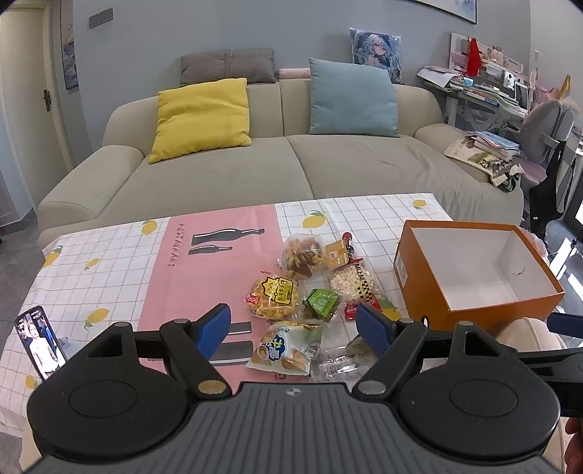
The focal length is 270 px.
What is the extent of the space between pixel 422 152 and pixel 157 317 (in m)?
1.115

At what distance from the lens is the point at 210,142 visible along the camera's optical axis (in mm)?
1015

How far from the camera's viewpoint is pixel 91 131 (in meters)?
1.240

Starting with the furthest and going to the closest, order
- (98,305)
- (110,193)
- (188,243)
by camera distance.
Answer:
(110,193), (188,243), (98,305)

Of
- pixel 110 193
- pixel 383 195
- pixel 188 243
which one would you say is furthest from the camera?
pixel 110 193

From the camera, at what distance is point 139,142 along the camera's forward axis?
45.69 inches

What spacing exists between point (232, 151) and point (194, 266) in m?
0.637

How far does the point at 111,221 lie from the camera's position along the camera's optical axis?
0.698m

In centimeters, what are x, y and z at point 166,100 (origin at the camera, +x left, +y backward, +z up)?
(59.8, -105.1, 67.9)

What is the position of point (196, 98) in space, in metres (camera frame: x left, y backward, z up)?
(0.436, -1.041, 0.656)

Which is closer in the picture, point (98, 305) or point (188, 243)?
point (98, 305)

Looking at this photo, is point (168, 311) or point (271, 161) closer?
point (168, 311)

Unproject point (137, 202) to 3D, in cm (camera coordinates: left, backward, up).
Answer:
(50.4, -77.1, 13.5)

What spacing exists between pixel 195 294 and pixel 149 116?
44.36 inches

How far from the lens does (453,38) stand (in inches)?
45.68

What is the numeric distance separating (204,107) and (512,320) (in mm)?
1262

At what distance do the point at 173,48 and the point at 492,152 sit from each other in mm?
1695

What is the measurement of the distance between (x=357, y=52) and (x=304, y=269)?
1359mm

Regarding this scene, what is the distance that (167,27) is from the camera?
1011mm

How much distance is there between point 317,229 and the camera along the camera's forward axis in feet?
2.076

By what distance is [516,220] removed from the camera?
36.79 inches

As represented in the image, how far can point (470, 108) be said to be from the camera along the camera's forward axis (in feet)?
4.271

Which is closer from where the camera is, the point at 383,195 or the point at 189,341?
the point at 189,341
